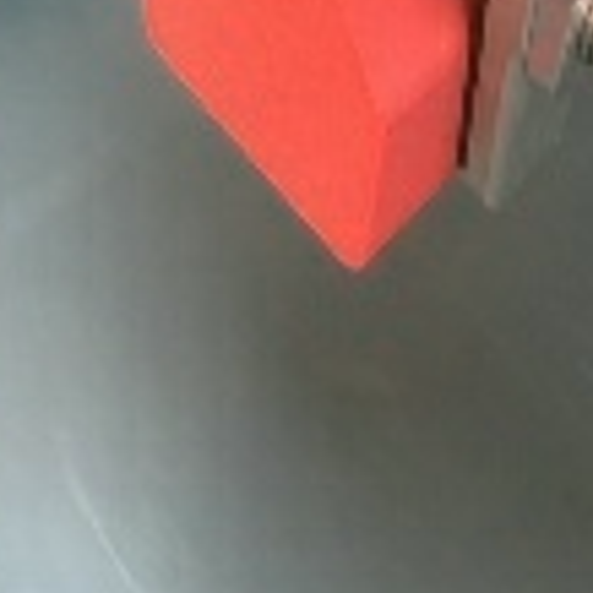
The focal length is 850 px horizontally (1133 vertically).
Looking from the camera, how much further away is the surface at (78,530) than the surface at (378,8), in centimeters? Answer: The surface at (78,530) sits 7.3cm further back.
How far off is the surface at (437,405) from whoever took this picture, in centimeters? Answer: I'd estimate 20.0cm.
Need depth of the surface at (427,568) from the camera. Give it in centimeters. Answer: It's 18.6cm away.
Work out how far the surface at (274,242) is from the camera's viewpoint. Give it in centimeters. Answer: Estimated at 21.3cm.
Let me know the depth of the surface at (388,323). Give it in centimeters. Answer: Roughly 20.7cm.
